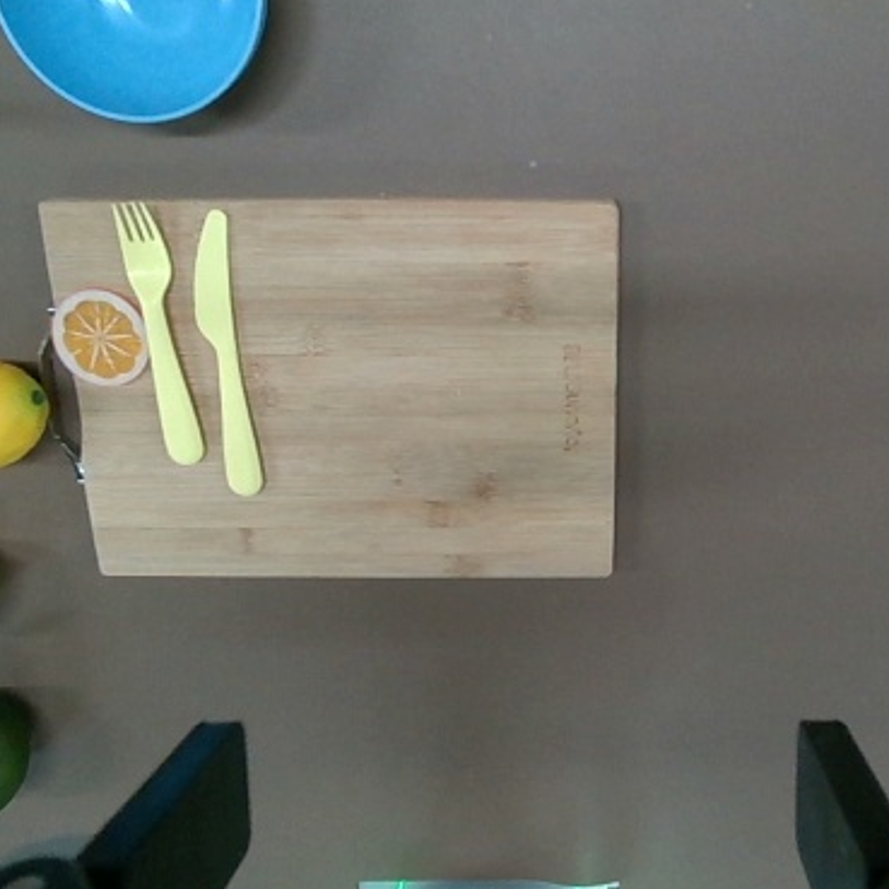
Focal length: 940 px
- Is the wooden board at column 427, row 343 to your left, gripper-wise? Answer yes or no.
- yes
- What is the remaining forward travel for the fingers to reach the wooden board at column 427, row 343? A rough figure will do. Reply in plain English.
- The along-axis distance from the fingertips to the wooden board at column 427, row 343 works out to 16 inches.
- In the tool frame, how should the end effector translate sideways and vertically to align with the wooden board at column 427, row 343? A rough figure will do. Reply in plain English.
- Aligning the claw with the wooden board at column 427, row 343 in the gripper's own frame takes 3 inches to the left and 2 inches up.
